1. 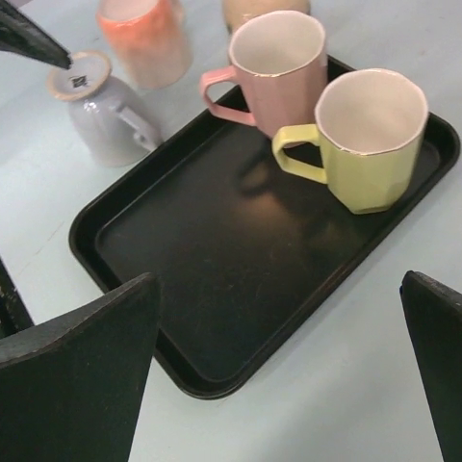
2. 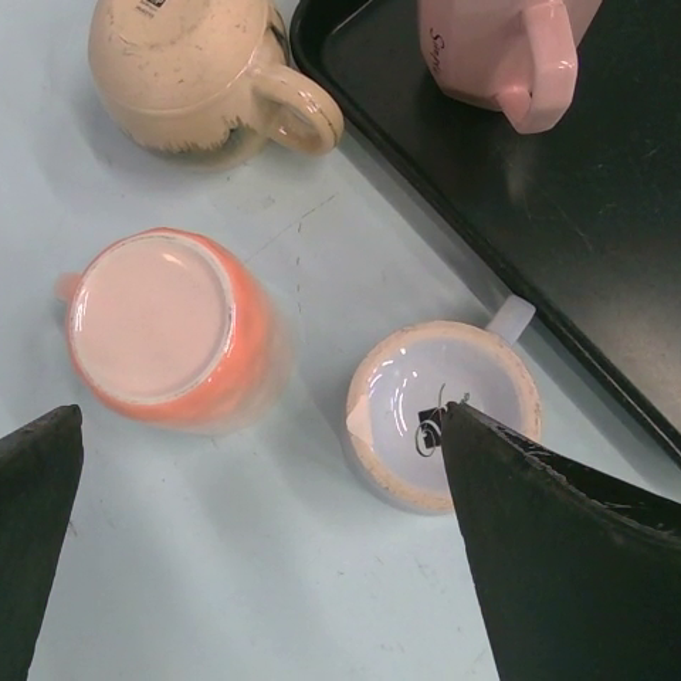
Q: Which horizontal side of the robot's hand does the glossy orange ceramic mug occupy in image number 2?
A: Left.
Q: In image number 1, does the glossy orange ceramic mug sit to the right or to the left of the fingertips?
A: Left.
